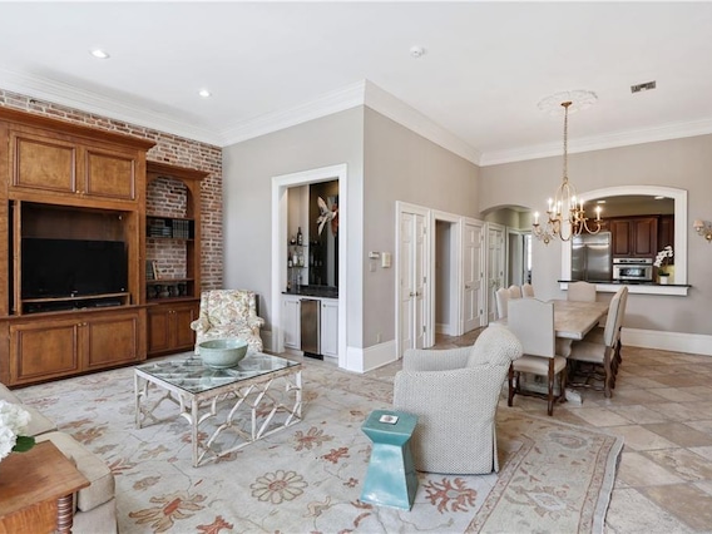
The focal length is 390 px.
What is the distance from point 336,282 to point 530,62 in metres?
4.24

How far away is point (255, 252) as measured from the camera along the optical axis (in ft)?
19.5

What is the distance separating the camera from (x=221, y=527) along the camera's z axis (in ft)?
6.56

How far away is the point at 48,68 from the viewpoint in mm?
4260

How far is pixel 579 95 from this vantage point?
4654 mm

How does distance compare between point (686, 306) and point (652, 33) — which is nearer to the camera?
point (652, 33)

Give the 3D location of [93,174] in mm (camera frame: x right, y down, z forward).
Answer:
(-3025, -1063, 4587)

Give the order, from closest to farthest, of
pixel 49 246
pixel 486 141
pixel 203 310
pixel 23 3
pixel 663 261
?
pixel 23 3, pixel 49 246, pixel 203 310, pixel 486 141, pixel 663 261

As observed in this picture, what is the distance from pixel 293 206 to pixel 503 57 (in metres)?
3.72

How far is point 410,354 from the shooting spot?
280 cm

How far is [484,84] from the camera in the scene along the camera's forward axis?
4.45 m

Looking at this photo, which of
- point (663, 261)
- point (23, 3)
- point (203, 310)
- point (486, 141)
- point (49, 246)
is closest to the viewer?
point (23, 3)

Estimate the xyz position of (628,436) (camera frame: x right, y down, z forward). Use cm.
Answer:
(211, 132, 294)

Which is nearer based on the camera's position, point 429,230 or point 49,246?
point 49,246

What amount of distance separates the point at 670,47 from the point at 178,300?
20.7 ft

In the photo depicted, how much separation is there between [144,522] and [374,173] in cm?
391

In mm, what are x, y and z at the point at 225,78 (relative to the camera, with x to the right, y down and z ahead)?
(-1469, -2122, 4423)

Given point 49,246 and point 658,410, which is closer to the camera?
point 658,410

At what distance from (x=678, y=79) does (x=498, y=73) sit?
2.09 metres

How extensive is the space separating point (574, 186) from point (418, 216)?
119 inches

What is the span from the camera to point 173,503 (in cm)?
220

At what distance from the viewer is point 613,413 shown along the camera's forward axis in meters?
3.39

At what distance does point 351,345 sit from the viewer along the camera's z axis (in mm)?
4770
